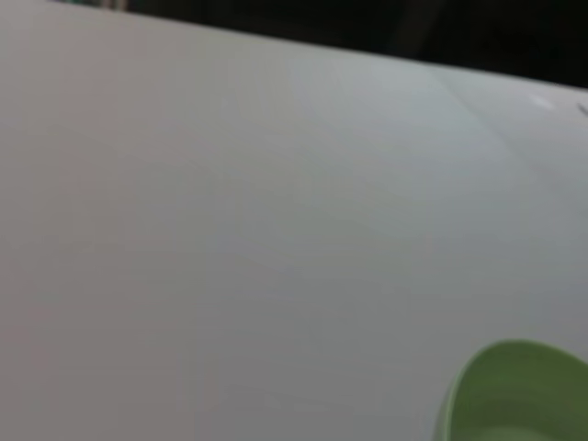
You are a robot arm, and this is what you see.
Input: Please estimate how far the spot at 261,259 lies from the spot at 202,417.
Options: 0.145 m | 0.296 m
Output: 0.145 m
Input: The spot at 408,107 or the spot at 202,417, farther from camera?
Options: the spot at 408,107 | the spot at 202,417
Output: the spot at 408,107
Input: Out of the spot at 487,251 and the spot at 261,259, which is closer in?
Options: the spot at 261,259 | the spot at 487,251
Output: the spot at 261,259
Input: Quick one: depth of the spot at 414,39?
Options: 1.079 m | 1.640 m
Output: 1.640 m
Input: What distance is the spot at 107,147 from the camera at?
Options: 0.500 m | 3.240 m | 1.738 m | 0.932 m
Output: 0.500 m
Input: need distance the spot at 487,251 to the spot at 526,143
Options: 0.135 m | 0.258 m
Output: 0.258 m
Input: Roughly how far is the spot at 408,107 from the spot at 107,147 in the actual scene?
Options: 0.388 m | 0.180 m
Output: 0.388 m
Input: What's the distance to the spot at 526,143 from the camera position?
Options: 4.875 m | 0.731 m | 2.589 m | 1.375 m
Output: 0.731 m
